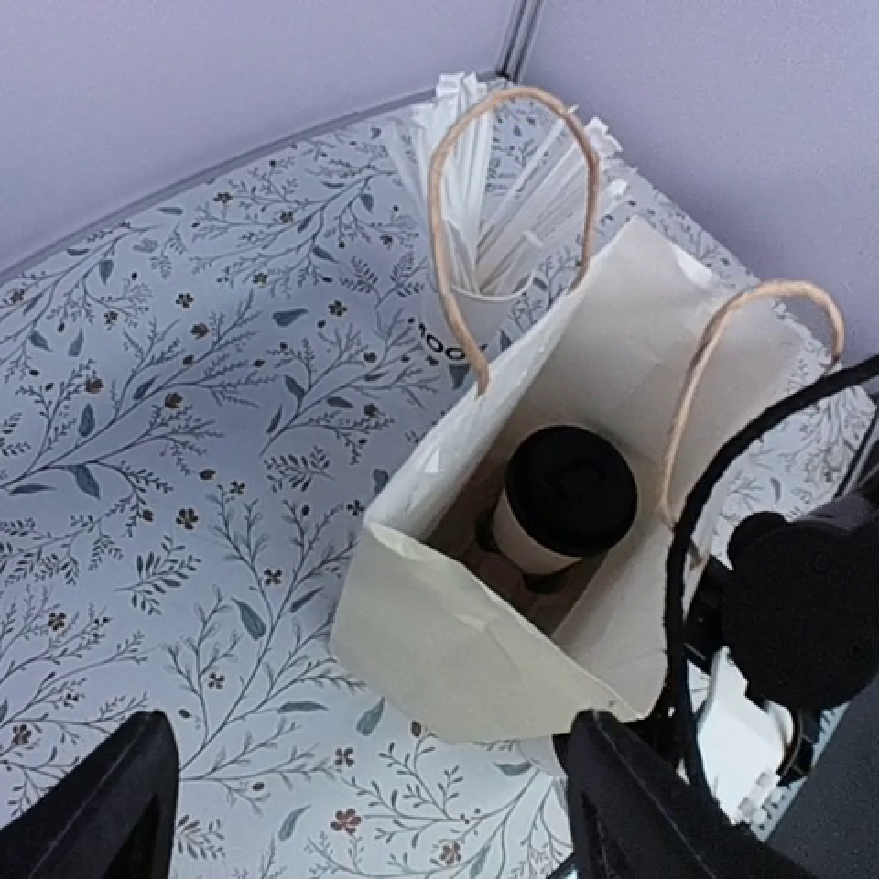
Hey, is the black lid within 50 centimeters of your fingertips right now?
Yes

